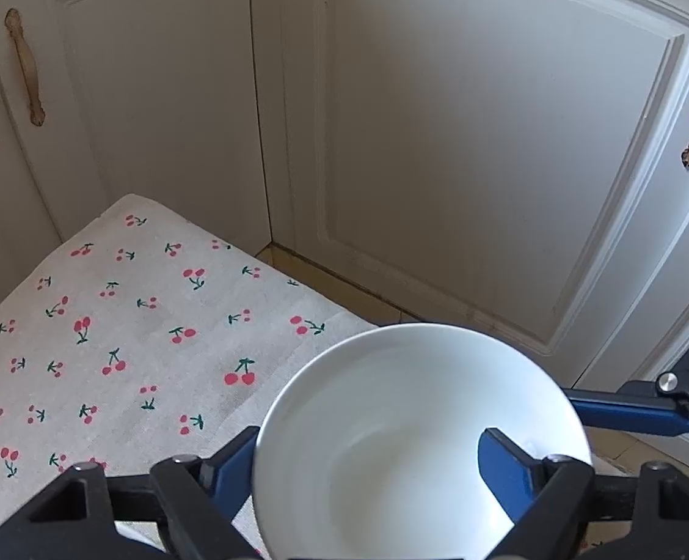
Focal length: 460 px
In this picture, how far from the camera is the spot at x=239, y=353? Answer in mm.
Estimated at 217 millimeters.
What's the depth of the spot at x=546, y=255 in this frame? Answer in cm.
That's 56.4 centimeters.
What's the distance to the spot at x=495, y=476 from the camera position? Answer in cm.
Roughly 11.4 centimeters.
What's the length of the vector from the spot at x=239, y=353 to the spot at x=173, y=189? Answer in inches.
roughly 19.8 inches
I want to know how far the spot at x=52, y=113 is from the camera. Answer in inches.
I'd say 16.4 inches.
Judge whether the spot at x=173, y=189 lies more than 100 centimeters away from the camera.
No.
